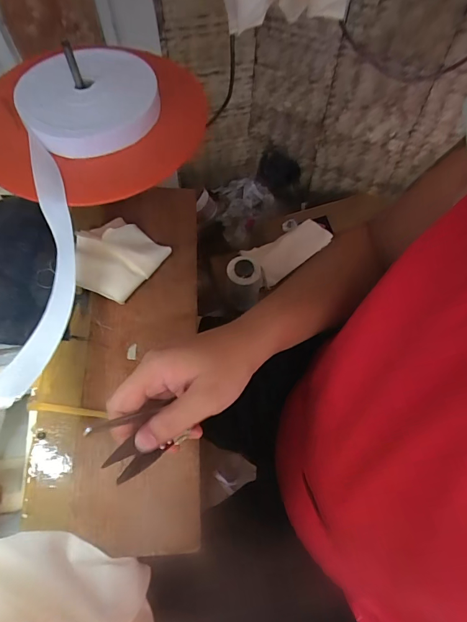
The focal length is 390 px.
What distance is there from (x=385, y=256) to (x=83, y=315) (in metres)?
0.313

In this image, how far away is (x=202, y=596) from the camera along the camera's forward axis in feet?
1.447

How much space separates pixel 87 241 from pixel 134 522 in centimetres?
28.6

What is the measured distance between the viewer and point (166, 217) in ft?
1.550

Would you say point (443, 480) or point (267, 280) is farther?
point (267, 280)

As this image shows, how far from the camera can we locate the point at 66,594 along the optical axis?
29.1 cm

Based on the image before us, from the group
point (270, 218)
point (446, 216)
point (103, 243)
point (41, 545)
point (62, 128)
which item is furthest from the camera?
point (270, 218)

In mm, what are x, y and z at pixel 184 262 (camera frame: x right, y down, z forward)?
(-58, -57, 458)

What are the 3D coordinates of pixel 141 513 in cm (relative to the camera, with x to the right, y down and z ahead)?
(-8.1, 17.8, 34.1)

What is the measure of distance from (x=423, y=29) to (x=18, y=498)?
0.946 metres

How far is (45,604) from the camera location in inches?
10.89

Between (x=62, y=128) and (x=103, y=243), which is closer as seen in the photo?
(x=62, y=128)

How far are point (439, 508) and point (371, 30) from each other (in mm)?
865

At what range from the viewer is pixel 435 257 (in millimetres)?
260

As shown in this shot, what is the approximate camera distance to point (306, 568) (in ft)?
1.477

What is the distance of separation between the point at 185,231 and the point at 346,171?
71.9cm

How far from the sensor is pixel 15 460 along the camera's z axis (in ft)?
1.282

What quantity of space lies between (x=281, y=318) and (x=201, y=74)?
0.795 metres

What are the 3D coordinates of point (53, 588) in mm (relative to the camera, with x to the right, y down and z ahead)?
(-133, 205, 287)

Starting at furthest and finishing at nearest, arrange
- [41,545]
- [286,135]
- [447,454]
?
1. [286,135]
2. [41,545]
3. [447,454]

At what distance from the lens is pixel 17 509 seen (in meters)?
0.334

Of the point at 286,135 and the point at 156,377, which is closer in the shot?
the point at 156,377

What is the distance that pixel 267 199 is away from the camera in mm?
1154
